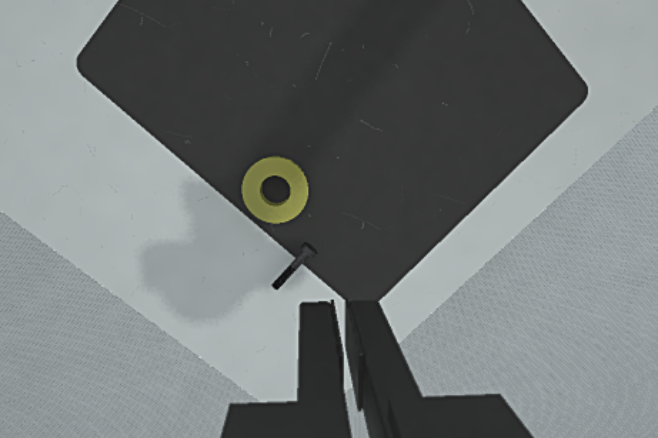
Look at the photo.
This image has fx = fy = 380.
**Question:** left or right to line up w/ the roll of tape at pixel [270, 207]?
**Answer:** left

**Question:** On which side, left or right, of the fingers is the bolt?
**Answer:** left

**Question:** I need to point straight at pixel [270, 394]. How much left/right, how much up/down? Measure in mm. Leave out the unit. Positive means right and up.
**Answer:** -56, -260

